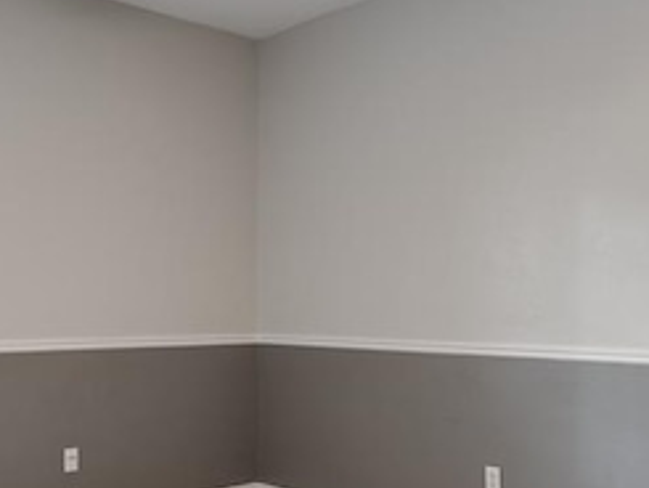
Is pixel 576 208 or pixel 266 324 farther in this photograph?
pixel 266 324

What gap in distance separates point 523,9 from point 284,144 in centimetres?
159

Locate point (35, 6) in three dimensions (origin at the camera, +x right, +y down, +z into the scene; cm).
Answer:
(-139, -112, 395)

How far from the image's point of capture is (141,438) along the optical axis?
4.19 meters

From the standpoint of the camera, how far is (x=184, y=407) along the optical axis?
173 inches

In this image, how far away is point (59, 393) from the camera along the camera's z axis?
390cm

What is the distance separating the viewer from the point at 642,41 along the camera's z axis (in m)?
3.21

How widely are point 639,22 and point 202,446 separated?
2983 millimetres

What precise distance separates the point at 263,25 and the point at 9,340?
7.23 feet

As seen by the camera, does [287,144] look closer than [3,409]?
No

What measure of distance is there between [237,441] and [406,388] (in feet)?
3.91

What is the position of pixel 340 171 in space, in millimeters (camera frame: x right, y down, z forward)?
(75, -373, 4366)

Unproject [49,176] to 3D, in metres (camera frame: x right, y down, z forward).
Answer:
(-1.35, -0.32, 3.95)

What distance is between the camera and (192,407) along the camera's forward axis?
442cm

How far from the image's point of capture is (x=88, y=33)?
414 centimetres

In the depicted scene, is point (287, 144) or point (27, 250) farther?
point (287, 144)

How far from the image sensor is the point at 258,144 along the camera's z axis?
191 inches

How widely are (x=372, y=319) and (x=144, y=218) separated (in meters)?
1.32

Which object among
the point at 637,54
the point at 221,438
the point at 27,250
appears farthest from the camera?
the point at 221,438

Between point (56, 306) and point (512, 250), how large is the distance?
2.18 m

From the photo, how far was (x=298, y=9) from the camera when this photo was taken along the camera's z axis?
440 centimetres

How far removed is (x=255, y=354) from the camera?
474 centimetres

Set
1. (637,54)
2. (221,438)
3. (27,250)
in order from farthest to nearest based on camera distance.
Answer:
(221,438)
(27,250)
(637,54)
